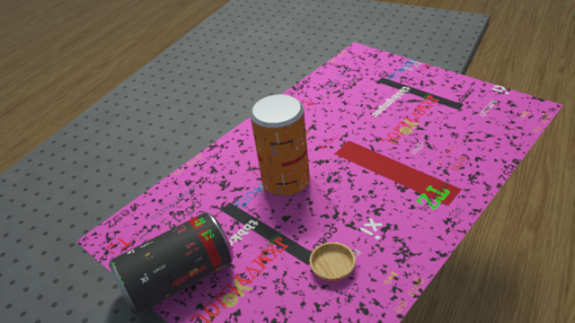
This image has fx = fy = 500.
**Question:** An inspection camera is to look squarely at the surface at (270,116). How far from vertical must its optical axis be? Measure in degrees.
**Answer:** 0

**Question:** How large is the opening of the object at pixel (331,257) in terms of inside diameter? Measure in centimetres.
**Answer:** 5

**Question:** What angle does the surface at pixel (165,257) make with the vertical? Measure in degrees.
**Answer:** 62

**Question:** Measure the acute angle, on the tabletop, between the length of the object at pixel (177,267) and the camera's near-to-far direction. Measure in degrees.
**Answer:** 62

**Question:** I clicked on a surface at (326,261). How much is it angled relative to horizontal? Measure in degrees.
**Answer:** 0

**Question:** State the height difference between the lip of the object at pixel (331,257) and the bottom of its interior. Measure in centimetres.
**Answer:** 1

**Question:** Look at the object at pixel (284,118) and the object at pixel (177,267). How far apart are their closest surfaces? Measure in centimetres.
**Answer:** 10

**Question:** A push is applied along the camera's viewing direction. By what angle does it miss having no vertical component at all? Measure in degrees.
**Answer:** 41

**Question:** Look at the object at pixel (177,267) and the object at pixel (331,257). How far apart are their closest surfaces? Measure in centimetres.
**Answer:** 9

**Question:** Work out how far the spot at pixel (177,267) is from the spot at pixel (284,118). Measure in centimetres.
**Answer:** 21

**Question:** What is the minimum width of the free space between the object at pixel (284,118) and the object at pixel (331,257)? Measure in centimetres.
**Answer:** 10

